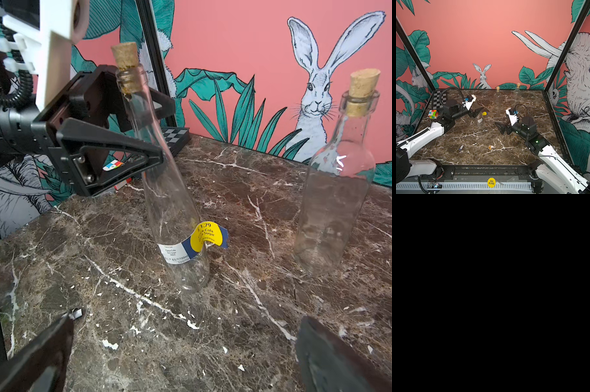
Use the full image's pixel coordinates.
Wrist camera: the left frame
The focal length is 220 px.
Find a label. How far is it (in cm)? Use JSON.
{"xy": [198, 238], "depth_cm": 28.6}
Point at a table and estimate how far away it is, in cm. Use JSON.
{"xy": [245, 338], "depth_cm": 31.5}
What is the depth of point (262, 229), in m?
0.45
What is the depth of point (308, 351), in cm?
8.5
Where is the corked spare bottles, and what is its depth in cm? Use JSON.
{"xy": [333, 190], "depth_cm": 24.9}
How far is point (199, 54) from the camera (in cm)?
65.9
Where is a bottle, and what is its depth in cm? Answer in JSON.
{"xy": [170, 218], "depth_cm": 25.2}
